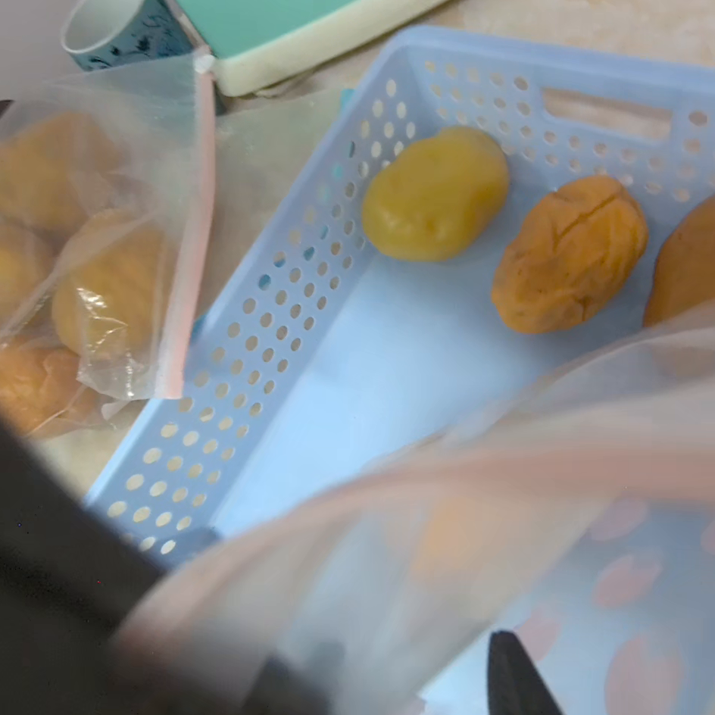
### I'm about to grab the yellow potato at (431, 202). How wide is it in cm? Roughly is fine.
6 centimeters

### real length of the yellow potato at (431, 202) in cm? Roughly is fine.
9 centimeters

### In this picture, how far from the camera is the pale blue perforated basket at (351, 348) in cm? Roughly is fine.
32 centimeters

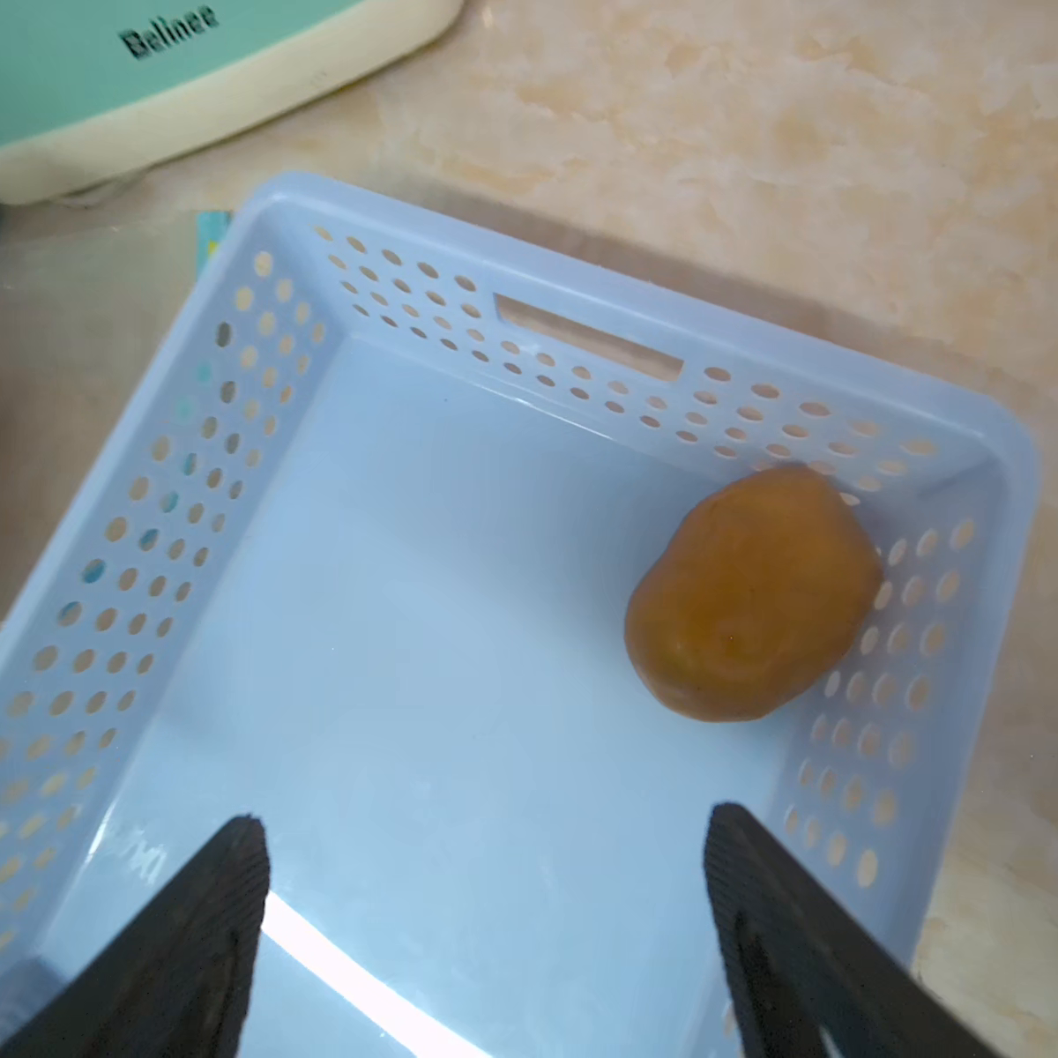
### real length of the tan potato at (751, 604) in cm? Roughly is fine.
8 centimeters

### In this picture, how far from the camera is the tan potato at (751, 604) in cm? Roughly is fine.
18 centimeters

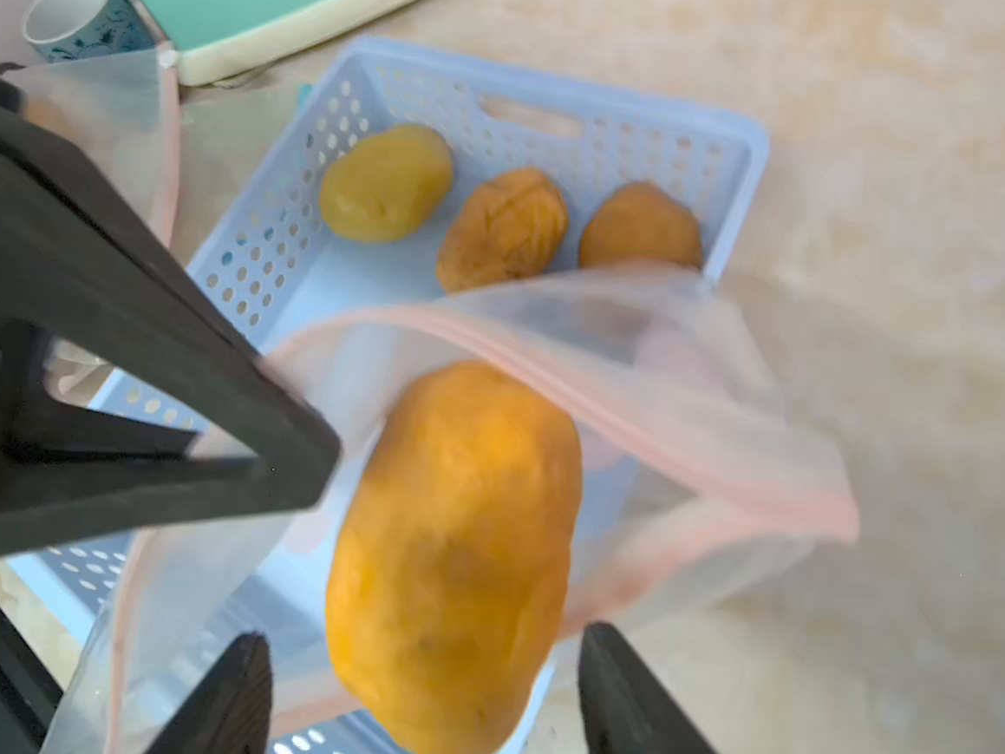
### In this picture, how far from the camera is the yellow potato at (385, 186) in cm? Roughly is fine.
36 centimeters

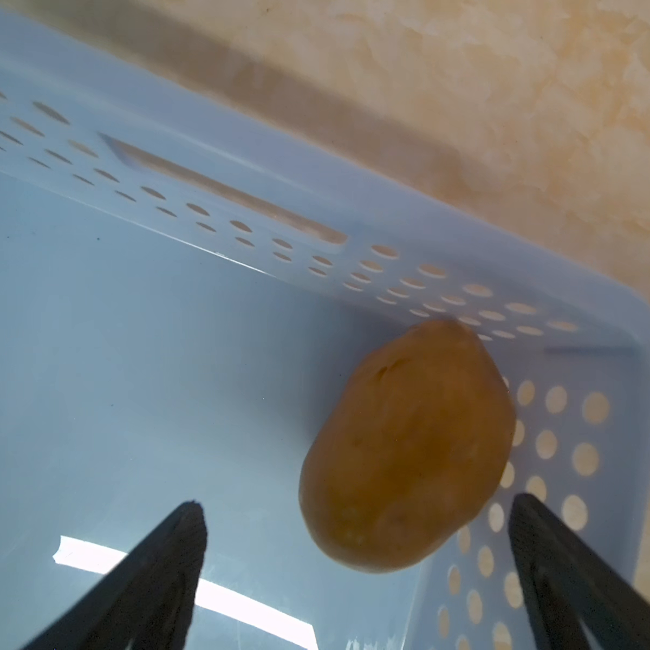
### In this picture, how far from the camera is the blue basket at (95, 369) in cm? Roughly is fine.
14 centimeters

